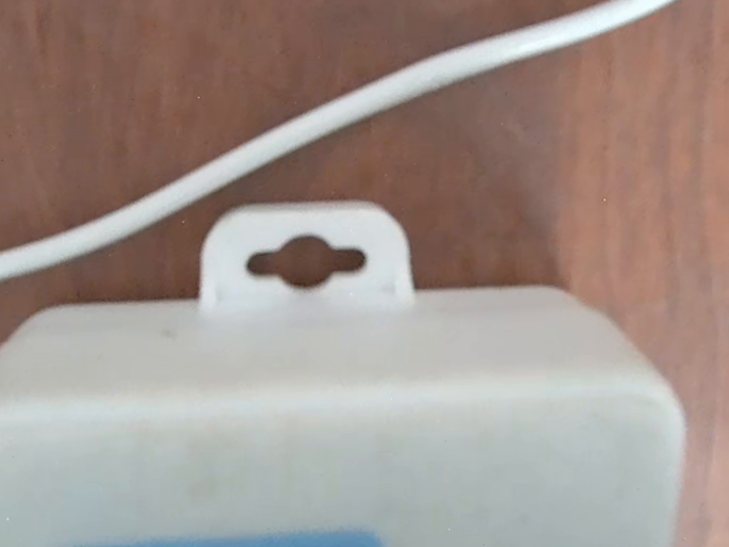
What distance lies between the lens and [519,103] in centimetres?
9.2

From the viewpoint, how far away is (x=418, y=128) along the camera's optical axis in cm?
9.2

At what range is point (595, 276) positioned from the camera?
101 mm

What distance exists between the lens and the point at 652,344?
0.106m

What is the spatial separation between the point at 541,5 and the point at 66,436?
7.0cm

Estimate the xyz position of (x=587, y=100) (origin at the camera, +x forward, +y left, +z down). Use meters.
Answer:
(0.093, -0.029, -0.021)

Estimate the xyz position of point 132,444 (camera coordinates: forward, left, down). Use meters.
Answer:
(0.065, 0.021, 0.014)

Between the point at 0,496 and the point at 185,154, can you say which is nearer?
the point at 0,496

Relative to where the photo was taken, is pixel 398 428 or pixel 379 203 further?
pixel 379 203

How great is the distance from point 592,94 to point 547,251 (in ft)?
0.067

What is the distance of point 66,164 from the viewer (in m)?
0.088

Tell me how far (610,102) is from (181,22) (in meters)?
0.056

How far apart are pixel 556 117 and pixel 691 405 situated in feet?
0.152

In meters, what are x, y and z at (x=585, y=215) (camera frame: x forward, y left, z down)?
(0.098, -0.030, -0.008)

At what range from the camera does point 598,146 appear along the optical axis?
0.095 metres

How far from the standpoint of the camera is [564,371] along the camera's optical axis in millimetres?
71

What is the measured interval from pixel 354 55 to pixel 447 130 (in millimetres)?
15

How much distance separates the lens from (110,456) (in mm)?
65

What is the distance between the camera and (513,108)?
0.092m

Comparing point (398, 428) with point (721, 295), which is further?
point (721, 295)
